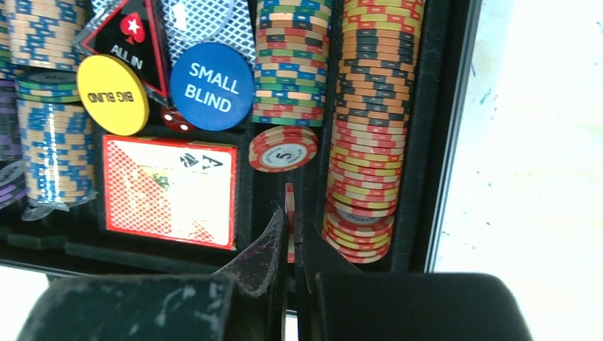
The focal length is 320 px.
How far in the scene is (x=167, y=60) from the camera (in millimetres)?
178

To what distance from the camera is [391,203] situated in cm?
16.6

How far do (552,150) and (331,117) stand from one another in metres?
0.134

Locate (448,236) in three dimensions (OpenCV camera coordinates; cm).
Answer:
(9.6, 4.3, 20.5)

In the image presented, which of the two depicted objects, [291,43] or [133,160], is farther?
[133,160]

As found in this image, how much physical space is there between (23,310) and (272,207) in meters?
0.261

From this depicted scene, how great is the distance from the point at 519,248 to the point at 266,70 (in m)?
0.190

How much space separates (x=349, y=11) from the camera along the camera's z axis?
15.2cm

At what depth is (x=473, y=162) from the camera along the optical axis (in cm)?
19.3

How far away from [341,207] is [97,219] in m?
0.170

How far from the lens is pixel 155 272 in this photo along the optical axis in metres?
0.196

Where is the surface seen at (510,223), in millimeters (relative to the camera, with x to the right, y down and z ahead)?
(132, 34, 197)

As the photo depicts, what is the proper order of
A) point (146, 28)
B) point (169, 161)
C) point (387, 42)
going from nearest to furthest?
point (387, 42)
point (146, 28)
point (169, 161)

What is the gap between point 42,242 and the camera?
0.209 metres

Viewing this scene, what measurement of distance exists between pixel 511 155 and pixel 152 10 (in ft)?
0.722

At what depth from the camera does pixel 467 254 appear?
0.205 m

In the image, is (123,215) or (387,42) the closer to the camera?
(387,42)

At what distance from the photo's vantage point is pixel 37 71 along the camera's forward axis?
0.639 feet

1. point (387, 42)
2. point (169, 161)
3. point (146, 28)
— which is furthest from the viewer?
point (169, 161)

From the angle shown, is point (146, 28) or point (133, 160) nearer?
point (146, 28)

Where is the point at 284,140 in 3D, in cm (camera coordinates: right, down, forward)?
(-0.9, -1.6, 16.8)

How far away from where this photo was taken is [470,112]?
188 mm

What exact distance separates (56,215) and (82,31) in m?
0.126
